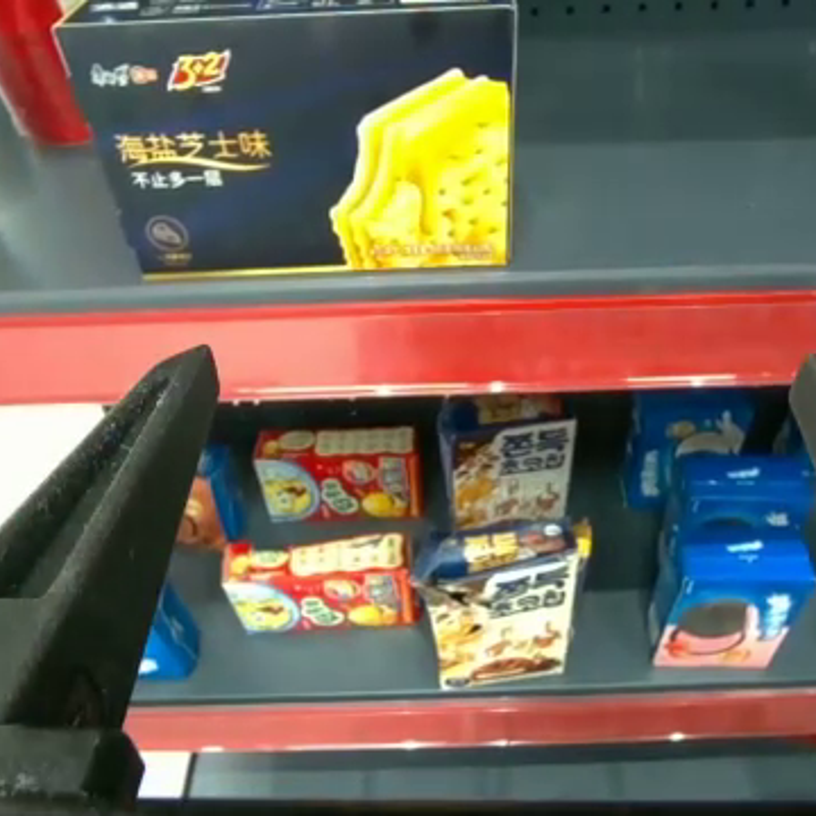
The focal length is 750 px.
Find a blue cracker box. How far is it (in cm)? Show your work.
Pixel: (298, 116)
Edge pixels: (94, 139), (511, 139)
Size in the image = 511 - 94 = 417 px
Actual size ~ 16.9 cm
Depth = focal length * actual size / size in the image = 750 * 16.9 / 417 = 30.4 cm
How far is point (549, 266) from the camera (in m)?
0.337
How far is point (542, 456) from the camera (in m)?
0.638
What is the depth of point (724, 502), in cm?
58.5
